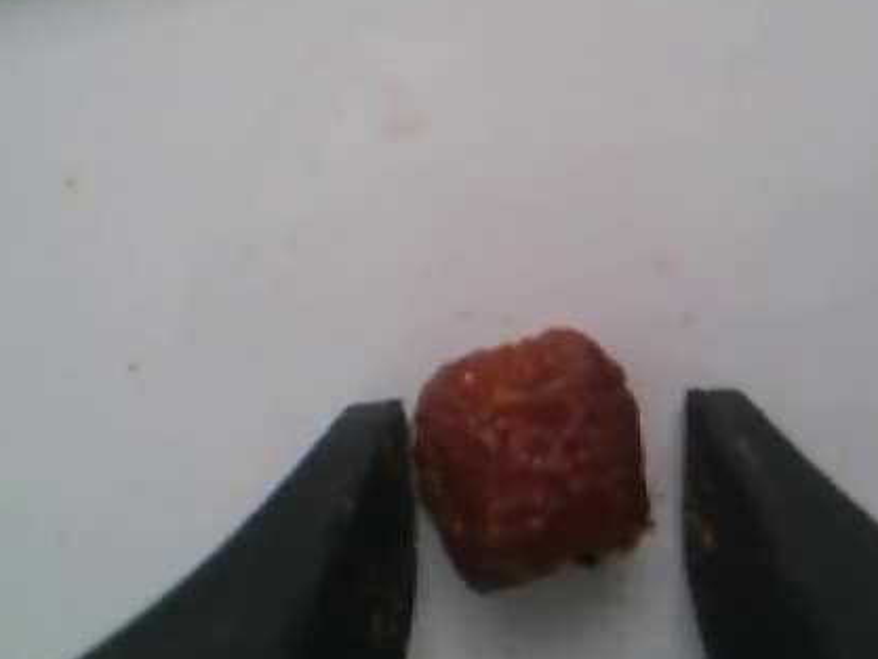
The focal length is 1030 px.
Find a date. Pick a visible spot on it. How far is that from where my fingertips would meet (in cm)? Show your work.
Where the fingertips would meet: pixel (543, 472), depth ≈ 12.0 cm
Date: pixel (533, 462), depth ≈ 9.6 cm
Forward = object depth - fingertip depth = 9.6 - 12.0 = -2.4 cm
Right of the fingertips ≈ -0.1 cm
Down from the fingertips ≈ -0.7 cm
Distance = √(forward² + right² + down²) = √((-2.4)² + (-0.1)² + (-0.7)²) = 2.5 cm
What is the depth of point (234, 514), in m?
0.13
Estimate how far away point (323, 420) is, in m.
0.12
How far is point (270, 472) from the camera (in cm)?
12.7
